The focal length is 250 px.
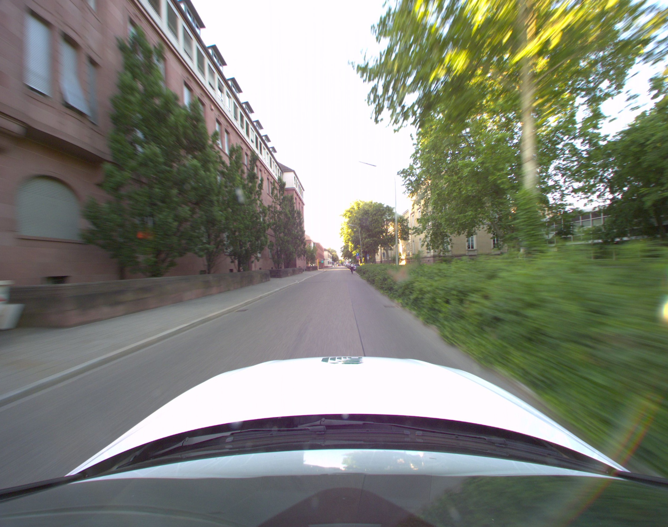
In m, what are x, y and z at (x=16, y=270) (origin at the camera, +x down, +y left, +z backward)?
(0.25, 9.76, -7.57)

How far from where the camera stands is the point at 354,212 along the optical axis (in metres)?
61.7

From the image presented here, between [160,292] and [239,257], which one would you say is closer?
[160,292]

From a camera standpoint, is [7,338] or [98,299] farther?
[98,299]

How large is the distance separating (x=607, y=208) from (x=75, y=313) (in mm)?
55526

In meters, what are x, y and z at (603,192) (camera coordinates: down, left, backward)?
(-10.51, -40.25, -37.96)

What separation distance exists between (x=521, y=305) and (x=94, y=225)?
14.3 meters

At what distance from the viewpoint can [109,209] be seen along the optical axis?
352 inches

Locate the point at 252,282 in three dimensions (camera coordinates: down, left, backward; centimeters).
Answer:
(155, 663, -1914)

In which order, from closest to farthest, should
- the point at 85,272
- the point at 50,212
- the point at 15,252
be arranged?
the point at 15,252 → the point at 50,212 → the point at 85,272

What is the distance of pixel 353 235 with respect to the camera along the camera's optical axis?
66.1 meters

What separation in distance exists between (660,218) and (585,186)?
19867 millimetres

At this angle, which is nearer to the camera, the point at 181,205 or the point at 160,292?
the point at 160,292

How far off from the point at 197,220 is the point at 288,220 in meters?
27.3

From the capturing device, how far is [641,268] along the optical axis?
3531 millimetres

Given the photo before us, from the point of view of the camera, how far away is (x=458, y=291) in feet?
19.8

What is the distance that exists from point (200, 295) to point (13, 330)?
20.2 ft

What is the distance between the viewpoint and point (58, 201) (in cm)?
903

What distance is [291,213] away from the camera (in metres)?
37.0

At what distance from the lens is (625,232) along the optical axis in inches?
1421

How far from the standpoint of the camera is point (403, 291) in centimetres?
920

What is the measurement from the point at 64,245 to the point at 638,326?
1433cm

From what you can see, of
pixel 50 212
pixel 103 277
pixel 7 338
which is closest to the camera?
pixel 7 338
